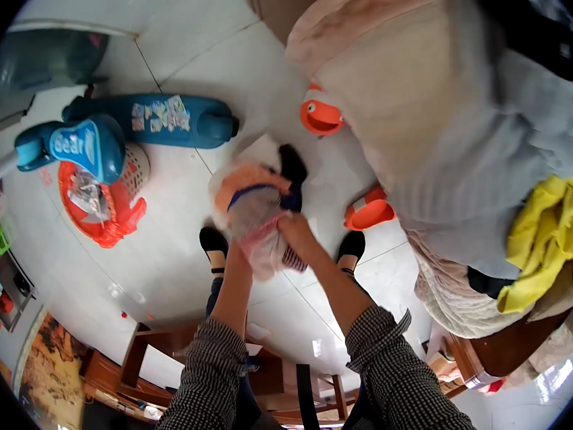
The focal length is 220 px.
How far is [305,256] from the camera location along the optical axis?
360 millimetres

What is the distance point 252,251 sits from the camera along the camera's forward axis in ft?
1.210

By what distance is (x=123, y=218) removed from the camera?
0.390 metres

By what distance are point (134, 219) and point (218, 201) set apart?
23.7 cm

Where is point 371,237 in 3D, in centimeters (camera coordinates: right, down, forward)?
(26.4, 7.1, 65.3)

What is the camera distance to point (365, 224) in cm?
60.5

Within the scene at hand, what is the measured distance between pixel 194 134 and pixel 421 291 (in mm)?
742

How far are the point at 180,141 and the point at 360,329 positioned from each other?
1.725 feet

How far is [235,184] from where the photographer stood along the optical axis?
0.373 meters

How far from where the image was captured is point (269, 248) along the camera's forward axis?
38.3cm

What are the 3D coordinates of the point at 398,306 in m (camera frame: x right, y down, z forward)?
(0.563, 0.472, 0.945)

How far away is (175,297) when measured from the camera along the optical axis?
0.747 meters

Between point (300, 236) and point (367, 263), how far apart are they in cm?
48.0

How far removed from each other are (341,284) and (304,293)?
1.701 feet

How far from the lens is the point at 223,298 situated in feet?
1.152

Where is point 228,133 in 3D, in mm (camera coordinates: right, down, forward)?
(-120, -166, 417)

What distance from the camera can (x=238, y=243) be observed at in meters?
0.370

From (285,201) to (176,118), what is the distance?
0.317 meters
